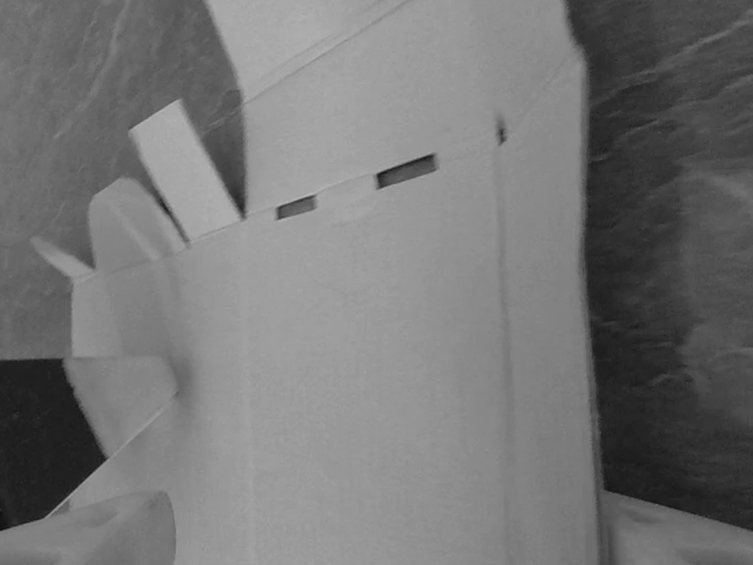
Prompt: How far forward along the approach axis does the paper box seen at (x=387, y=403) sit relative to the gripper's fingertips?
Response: approx. 0.046 meters

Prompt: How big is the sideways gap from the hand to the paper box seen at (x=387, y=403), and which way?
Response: 0.005 meters to the right

